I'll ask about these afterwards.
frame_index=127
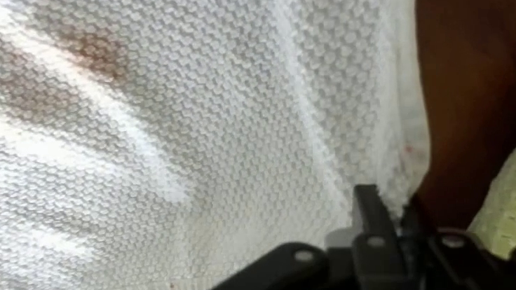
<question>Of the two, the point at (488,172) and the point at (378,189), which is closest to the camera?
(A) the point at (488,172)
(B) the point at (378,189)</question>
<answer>B</answer>
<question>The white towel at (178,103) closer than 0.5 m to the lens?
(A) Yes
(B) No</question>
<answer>A</answer>
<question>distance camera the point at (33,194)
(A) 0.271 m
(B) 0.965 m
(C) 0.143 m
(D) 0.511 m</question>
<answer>A</answer>
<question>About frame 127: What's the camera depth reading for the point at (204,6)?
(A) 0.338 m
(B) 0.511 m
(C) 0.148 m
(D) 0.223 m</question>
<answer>D</answer>
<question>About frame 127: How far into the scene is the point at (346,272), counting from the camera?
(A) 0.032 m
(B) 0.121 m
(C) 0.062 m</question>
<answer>B</answer>
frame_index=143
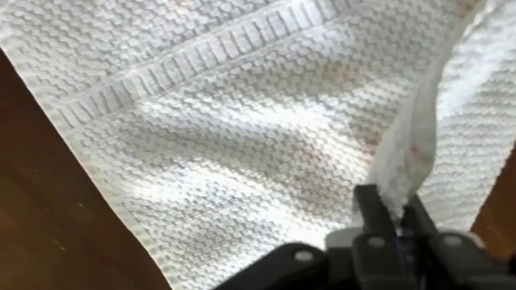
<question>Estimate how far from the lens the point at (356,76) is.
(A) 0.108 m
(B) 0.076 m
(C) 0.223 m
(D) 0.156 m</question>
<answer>C</answer>
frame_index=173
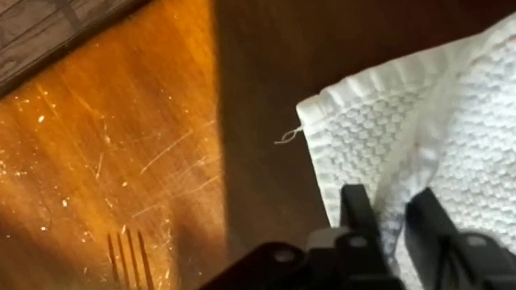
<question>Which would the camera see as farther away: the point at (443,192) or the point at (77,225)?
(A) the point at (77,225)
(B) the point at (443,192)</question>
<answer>A</answer>
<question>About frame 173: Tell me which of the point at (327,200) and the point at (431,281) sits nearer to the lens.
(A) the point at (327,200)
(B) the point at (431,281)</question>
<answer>B</answer>
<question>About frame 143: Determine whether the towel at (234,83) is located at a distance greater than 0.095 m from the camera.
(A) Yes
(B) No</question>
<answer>A</answer>
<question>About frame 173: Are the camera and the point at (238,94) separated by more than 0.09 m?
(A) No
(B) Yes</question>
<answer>B</answer>
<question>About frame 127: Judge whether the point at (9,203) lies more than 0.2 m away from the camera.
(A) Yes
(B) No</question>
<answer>A</answer>
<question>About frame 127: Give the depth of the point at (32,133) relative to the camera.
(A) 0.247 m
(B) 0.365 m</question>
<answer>A</answer>
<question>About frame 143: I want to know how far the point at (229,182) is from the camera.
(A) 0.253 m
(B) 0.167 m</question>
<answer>A</answer>
